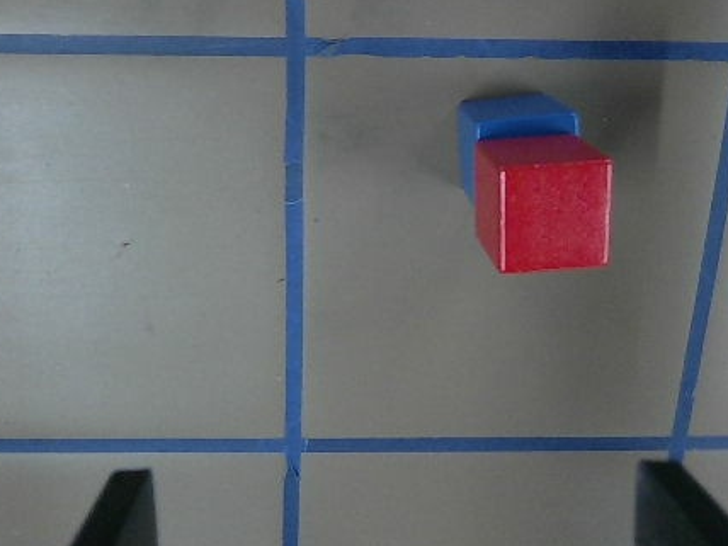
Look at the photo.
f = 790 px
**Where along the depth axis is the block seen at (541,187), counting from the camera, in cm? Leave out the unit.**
34.0

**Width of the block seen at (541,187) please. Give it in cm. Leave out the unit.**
6.2

